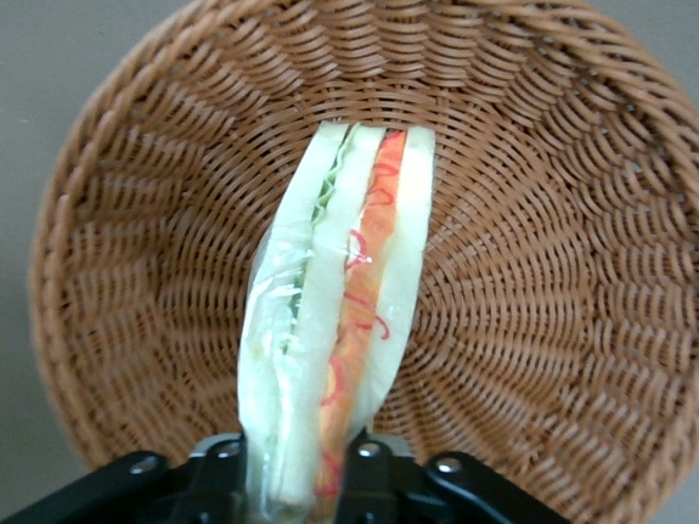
Prompt: In terms of distance from the camera, does point (125, 291) exceed point (61, 484)? Return JSON.
Response: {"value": false}

Prompt: Need the closer of point (259, 13) and the round reddish-brown wicker basket seen at (565, 234) to the camera. Return JSON.
Response: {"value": "point (259, 13)"}

Prompt: At what distance from the camera does the sandwich appear? Give it in m. Return JSON.
Response: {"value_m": 0.142}

Prompt: From this vantage point, how far off is point (170, 292)? Give it in m. Return JSON.
Response: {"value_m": 0.237}

